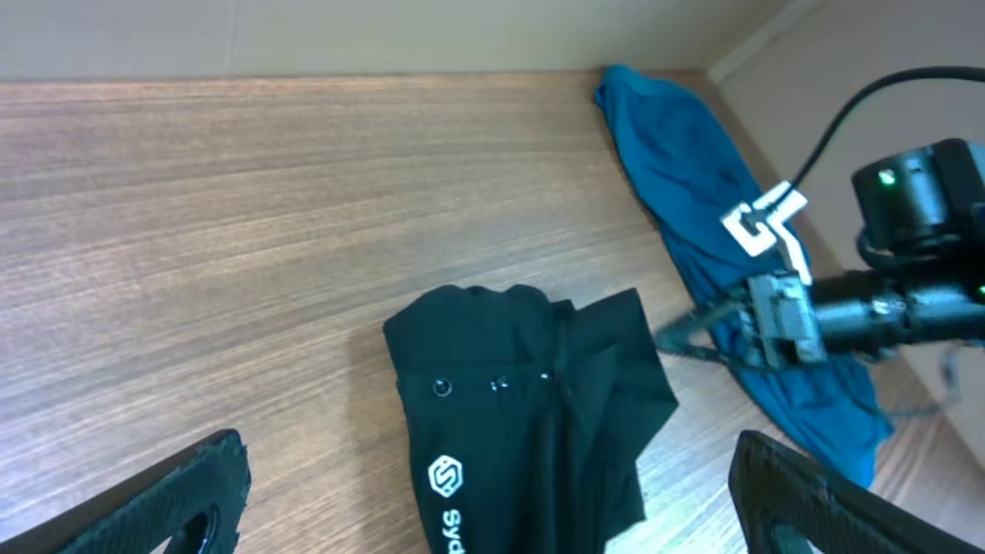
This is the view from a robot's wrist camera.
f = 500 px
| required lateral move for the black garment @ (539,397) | right |
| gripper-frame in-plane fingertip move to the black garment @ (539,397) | 1.3 inches to the right / 6.6 inches down |
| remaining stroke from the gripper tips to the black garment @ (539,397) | 8.7 inches |
